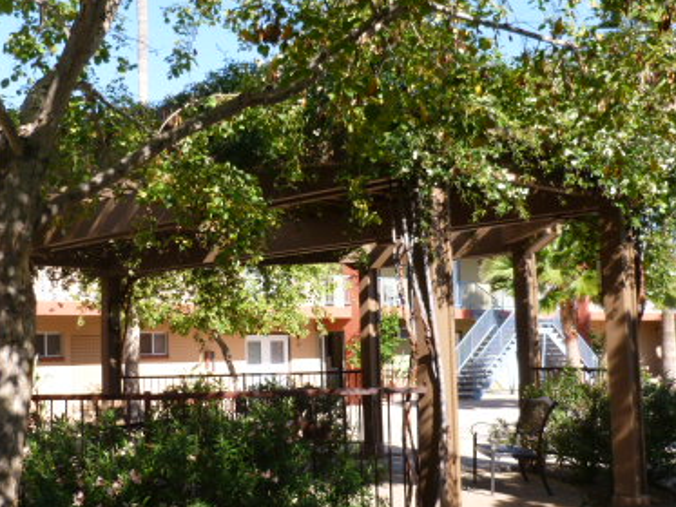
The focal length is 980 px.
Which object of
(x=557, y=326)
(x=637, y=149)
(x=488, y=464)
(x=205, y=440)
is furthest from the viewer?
(x=557, y=326)

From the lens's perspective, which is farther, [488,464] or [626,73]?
[488,464]

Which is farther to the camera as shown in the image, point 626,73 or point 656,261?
point 656,261

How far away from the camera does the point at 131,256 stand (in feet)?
44.3

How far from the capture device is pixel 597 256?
10.5 meters

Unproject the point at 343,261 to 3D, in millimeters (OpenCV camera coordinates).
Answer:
(73, 120, 14256)

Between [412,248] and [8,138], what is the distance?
11.5 ft

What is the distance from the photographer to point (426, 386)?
7.46 m

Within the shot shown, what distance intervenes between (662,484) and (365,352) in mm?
4632

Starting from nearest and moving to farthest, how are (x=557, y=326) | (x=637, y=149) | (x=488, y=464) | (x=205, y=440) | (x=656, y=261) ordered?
(x=205, y=440) < (x=637, y=149) < (x=656, y=261) < (x=488, y=464) < (x=557, y=326)

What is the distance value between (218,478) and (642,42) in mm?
4415

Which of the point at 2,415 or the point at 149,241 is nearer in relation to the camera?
the point at 2,415

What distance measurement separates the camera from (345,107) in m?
6.98

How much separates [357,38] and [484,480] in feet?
22.3

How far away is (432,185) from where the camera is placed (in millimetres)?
7580

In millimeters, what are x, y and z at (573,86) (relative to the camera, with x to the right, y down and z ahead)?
(1835, -1308, 7880)

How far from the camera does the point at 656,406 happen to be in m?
10.4

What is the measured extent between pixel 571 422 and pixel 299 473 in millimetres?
4793

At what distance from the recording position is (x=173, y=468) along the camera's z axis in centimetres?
661

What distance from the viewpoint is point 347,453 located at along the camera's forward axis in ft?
23.5

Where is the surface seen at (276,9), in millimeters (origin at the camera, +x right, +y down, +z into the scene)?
(-411, -1611, 6546)

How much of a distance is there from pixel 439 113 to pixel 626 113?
1347 millimetres

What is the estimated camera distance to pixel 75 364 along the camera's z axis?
87.6 feet
